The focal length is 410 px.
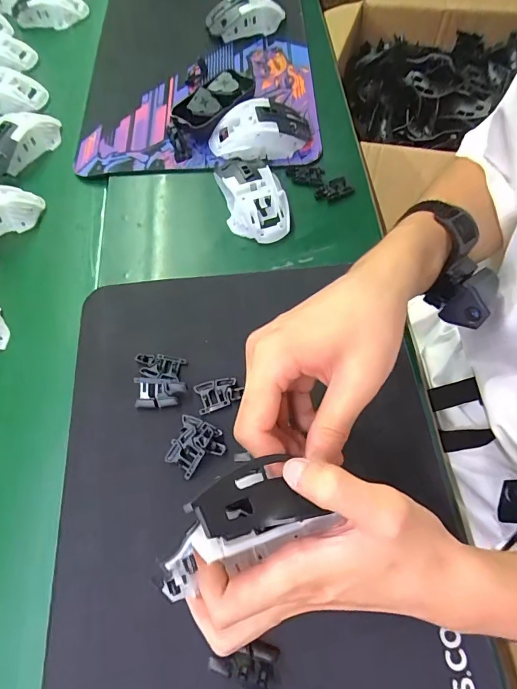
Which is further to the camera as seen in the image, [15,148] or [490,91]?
[490,91]

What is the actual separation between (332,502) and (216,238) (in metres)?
0.32

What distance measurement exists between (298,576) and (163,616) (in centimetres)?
14.3

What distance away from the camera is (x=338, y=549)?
0.674 ft

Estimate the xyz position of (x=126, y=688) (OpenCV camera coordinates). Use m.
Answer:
(-0.088, 0.228, 0.272)

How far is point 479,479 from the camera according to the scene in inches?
15.66

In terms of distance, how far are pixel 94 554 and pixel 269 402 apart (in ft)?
0.64

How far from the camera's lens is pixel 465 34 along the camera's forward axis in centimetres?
72.3

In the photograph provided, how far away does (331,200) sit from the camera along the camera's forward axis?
456 millimetres

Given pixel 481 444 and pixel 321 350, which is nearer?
pixel 321 350

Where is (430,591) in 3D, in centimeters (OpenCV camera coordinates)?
(9.1, 13.0, 21.6)

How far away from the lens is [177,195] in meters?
0.46

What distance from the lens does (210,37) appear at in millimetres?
593

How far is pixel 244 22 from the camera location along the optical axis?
0.58m

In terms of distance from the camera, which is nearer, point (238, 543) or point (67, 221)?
point (238, 543)

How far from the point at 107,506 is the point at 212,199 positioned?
328 mm

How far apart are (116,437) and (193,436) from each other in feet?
0.22

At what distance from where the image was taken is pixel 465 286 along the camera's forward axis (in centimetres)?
29.7

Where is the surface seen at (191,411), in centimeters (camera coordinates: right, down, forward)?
(-5.7, 5.7, 34.8)

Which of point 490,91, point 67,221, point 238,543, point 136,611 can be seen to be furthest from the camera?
point 490,91

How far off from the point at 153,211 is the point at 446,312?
0.32 metres

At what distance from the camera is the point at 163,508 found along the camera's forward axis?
31.6cm

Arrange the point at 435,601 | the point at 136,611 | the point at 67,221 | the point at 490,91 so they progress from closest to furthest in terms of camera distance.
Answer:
the point at 435,601 → the point at 136,611 → the point at 67,221 → the point at 490,91
